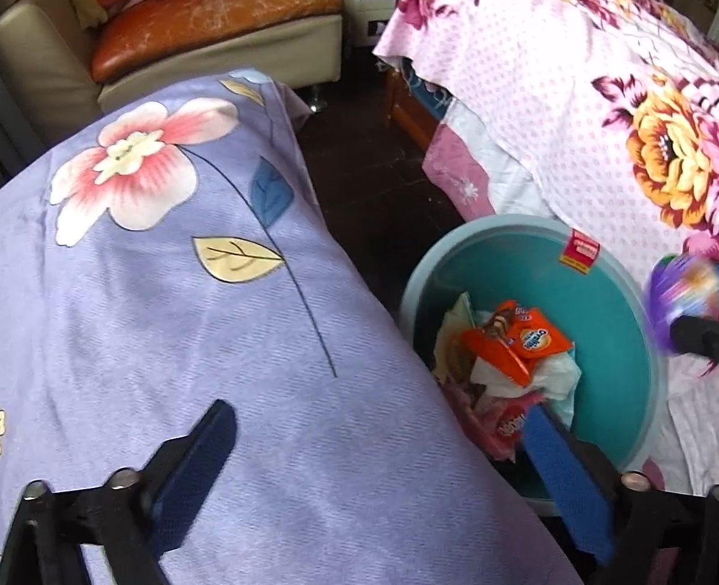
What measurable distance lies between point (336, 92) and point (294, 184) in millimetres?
1053

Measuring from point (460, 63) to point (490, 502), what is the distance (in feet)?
1.597

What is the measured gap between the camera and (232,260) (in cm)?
18.0

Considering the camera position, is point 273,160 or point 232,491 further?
point 273,160

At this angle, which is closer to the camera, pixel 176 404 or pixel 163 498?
pixel 163 498

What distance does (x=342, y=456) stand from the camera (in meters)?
0.141

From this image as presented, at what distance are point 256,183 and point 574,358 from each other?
34.3 centimetres

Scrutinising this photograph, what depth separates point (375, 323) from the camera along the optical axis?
0.564 ft

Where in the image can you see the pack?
(682, 307)

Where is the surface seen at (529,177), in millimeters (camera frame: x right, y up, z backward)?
(200, 140, -382)

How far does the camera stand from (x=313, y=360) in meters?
0.159

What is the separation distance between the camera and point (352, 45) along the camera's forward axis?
3.367ft

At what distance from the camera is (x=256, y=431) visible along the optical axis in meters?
0.144

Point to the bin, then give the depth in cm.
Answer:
(618, 336), 27.2 cm

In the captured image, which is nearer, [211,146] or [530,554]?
[530,554]

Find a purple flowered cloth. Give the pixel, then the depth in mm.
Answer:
(154, 307), 165 mm

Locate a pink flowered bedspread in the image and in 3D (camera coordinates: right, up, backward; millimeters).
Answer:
(653, 130), at (261, 151, -220)

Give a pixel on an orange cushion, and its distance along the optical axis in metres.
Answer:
[212, 24], 0.604 metres

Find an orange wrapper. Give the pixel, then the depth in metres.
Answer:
[524,345], 0.304 metres

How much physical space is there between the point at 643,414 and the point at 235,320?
11.88 inches

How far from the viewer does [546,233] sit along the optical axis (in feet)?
0.910

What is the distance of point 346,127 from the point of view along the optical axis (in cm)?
101.3

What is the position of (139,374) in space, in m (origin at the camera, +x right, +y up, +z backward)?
(-0.108, -0.038, -0.150)
